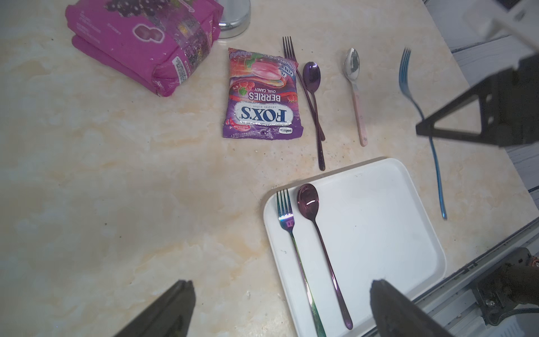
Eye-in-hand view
The pink handle: still ahead of the fingertips after they advance 78 cm in the direction they face?
a: Yes
b: No
b
The purple candy bag seen at column 262, row 113: still ahead of the fingertips after they advance 40 cm in the direction they face?
a: No
b: Yes
a
The spoon seen at column 307, row 194: still ahead of the fingertips after they advance 8 cm in the direction they face?
a: No
b: Yes
b
